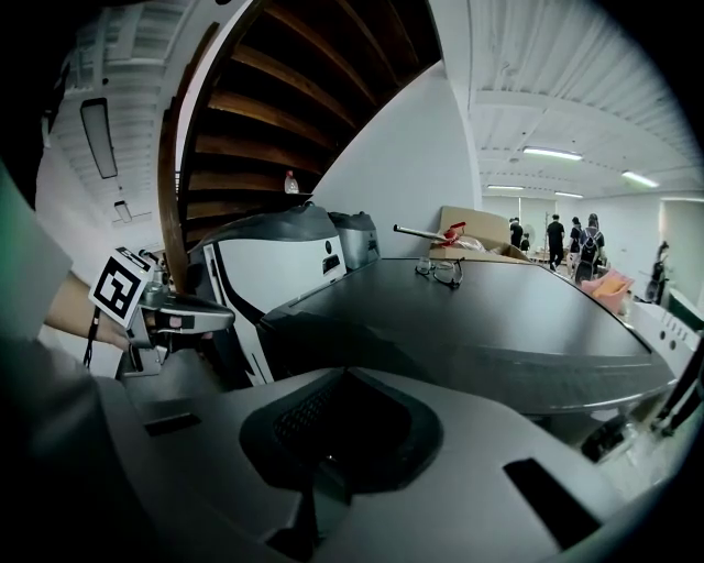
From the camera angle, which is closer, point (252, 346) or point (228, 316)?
point (228, 316)

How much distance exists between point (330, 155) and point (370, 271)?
1557mm

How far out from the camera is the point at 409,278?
1.236 ft

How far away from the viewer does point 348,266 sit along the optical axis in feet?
3.686

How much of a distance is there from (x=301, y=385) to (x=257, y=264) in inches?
18.01

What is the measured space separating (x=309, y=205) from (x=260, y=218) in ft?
0.632

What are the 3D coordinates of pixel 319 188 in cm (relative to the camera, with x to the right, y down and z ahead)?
(-31.8, -102.4, 161.3)

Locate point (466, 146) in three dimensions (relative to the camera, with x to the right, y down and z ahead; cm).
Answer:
(95.8, -112.2, 94.6)

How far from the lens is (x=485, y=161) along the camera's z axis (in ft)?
9.028

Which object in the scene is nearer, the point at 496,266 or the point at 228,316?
the point at 228,316

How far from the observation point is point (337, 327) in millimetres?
189

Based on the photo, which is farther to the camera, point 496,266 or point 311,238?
point 311,238

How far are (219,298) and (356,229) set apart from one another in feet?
2.938

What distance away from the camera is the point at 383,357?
0.139m

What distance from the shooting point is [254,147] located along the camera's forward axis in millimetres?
888

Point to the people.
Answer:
(554, 236)

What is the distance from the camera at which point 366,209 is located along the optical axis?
1.506 metres

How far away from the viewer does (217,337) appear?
0.647 meters
